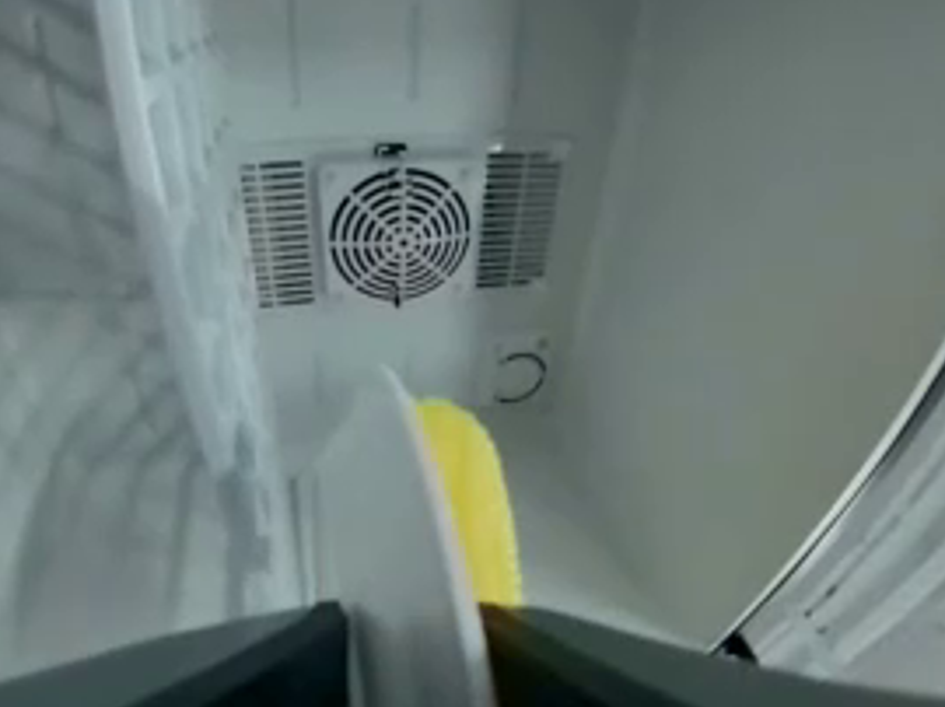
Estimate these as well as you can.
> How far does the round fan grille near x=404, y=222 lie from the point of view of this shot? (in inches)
11.1
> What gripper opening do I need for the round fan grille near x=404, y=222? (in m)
0.077
